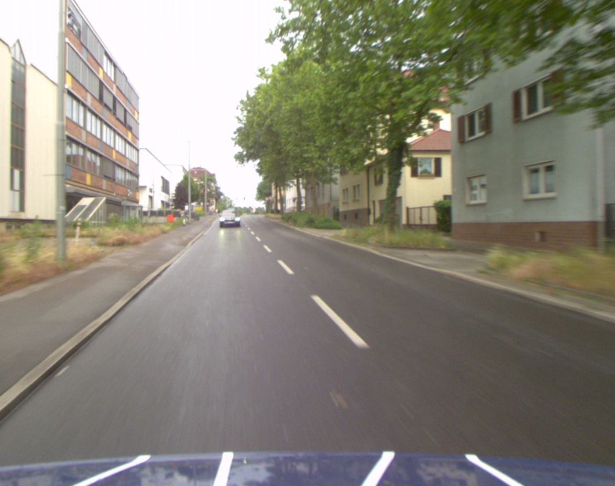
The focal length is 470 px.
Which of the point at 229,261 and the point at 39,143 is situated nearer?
the point at 229,261

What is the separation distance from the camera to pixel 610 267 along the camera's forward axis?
26.2 ft

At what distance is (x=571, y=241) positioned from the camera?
18.1 meters

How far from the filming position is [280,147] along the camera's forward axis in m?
40.2

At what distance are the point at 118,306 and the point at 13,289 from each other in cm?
241

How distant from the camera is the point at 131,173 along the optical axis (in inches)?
2025

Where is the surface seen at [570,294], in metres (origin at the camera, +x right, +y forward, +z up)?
(3.97, 8.33, -0.78)

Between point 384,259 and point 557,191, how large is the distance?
25.3 feet

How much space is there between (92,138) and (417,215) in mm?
25845

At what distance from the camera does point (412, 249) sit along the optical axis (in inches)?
686

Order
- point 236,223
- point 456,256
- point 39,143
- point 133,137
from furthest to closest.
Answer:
point 133,137 > point 236,223 > point 39,143 > point 456,256

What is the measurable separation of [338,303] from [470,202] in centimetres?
1813

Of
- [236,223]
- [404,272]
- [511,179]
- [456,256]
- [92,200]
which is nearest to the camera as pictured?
[404,272]

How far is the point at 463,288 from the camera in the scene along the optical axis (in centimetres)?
1003

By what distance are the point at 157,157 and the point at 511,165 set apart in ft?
193

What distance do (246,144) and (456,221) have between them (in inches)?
1449

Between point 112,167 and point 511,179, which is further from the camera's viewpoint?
point 112,167

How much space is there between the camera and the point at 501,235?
22.3m

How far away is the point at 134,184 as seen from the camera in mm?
52924

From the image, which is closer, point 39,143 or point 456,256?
point 456,256

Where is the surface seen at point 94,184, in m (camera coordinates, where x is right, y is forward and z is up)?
(-18.00, 36.98, 4.84)

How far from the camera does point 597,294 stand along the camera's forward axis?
7913 mm

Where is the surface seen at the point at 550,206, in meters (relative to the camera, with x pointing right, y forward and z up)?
(8.56, 19.15, 1.39)
